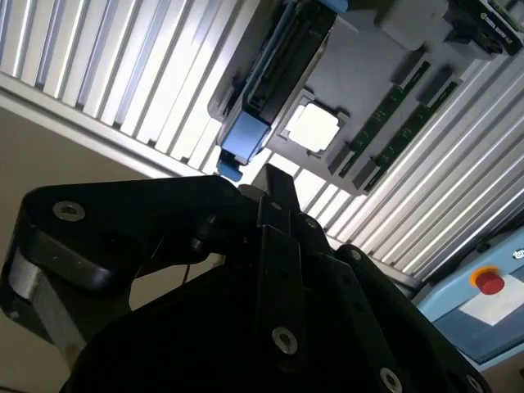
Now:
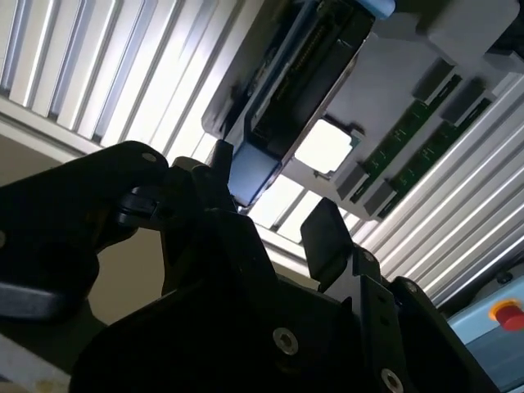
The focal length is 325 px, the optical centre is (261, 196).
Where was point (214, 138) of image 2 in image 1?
[219, 122]
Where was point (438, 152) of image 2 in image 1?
[414, 131]
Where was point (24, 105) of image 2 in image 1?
[56, 96]
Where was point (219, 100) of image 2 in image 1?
[222, 89]
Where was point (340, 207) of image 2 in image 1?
[330, 183]
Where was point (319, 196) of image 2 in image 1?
[313, 174]
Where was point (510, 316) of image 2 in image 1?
[487, 281]
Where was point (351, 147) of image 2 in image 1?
[338, 128]
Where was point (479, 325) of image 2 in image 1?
[461, 292]
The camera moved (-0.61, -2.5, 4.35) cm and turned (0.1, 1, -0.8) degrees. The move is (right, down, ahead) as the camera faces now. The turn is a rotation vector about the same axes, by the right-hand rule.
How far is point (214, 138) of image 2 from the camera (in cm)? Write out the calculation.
Match in image 1: (219, 122)
Lens distortion: small
With the camera's turn undone = (219, 122) rotated by (-0.1, -1, 0.8) degrees = (214, 122)
Parallax in y = 122 − 138 = -16 px
Pixels from centre = 122 − 196 = -74 px
Depth = (focal length × move down − pixels from centre × move ahead) ÷ parallax = (325 × (-2.5) − (-74) × 4.35) ÷ (-16) = (-812.5 − (-321.9)) ÷ (-16) = -490.6 ÷ (-16) = 30.7 cm
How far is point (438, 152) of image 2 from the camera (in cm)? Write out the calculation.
Match in image 1: (414, 131)
Lens distortion: small
With the camera's turn undone = (414, 131) rotated by (-0.1, -1, 0.8) degrees = (408, 134)
Parallax in x = 408 − 438 = -30 px
Pixels from centre = 408 − 261 = 147 px
Depth = (focal length × move right − pixels from centre × move ahead) ÷ parallax = (325 × (-0.61) − 147 × 4.35) ÷ (-30) = (-198.25 − 639.45) ÷ (-30) = -837.7 ÷ (-30) = 27.9 cm
